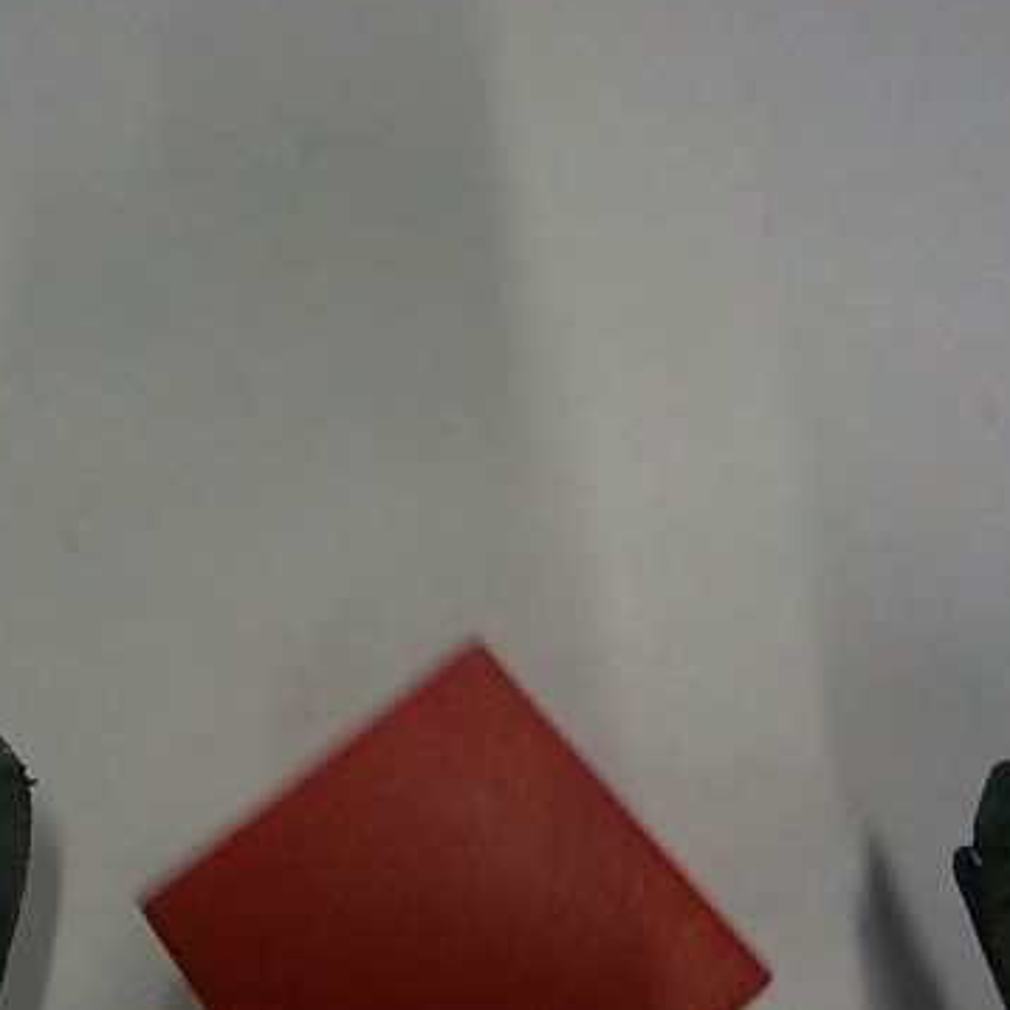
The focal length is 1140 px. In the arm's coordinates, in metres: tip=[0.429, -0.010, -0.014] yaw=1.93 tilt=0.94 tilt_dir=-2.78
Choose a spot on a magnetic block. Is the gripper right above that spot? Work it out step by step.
Magnetic block: pixel (458, 946)
Where the gripper would land: (501, 794)
Gap right in the picture ≈ -0.004 m
Gap up in the picture ≈ -0.013 m
Picture right, in the arm's axes = (cos(yaw), sin(yaw)) = (cos(1.93), sin(1.93)) = (-0.352, 0.936)
Picture up, in the arm's axes = (-sin(yaw), cos(yaw)) = (-0.936, -0.352)
Move = gap right × picture right + gap up × picture up = -0.004 × (-0.352, 0.936) + (-0.013) × (-0.936, -0.352) = (0.014, 0.001) m
Goal = tip + move = (0.429, -0.010) + (0.014, 0.001) = (0.443, -0.009) m
Distance to move = √(0.014² + 0.001²) = 0.014 m
Lined up (within 0.02 m)? 0.014 < 0.02, so yes
